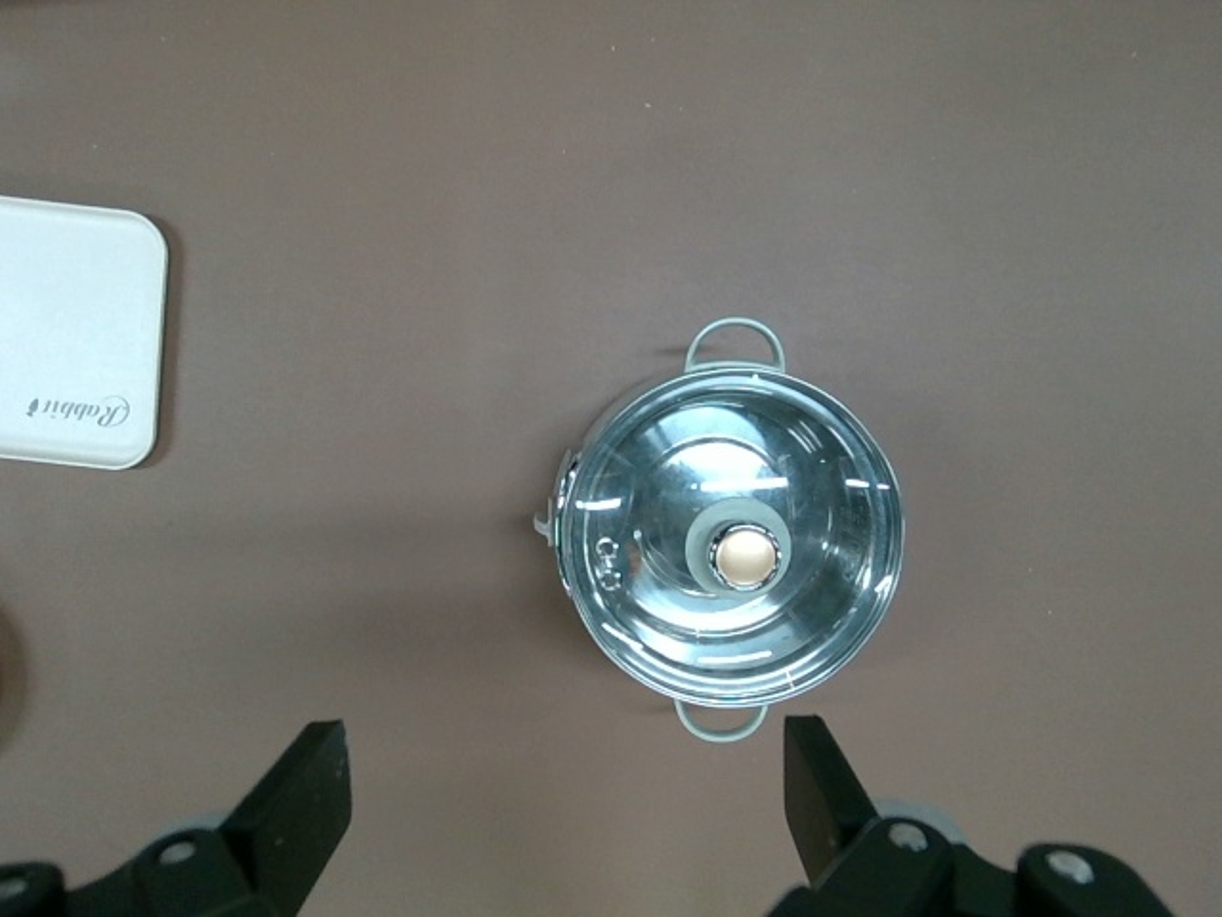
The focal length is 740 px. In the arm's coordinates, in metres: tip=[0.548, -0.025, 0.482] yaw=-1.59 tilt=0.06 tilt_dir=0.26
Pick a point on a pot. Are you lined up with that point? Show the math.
Pot: pixel (737, 547)
Spot straight below the gripper: (605, 506)
Error right in the image ≈ 0.085 m
Error up in the image ≈ -0.014 m
Image right, in the arm's axes = (cos(yaw), sin(yaw)) = (cos(-1.59), sin(-1.59)) = (-0.019, -1.000)
Image up, in the arm's axes = (-sin(yaw), cos(yaw)) = (1.000, -0.019)
Move = error right * image right + error up * image up = 0.085 * (-0.019, -1.000) + (-0.014) * (1.000, -0.019) = (-0.016, -0.085) m
Goal = tip + move = (0.548, -0.025) + (-0.016, -0.085) = (0.532, -0.110) m
Length of the move = sqrt((-0.016)^2 + (-0.085)^2) = 0.086 m
Lined up (within 0.02 m)? 0.086 >= 0.02, so no
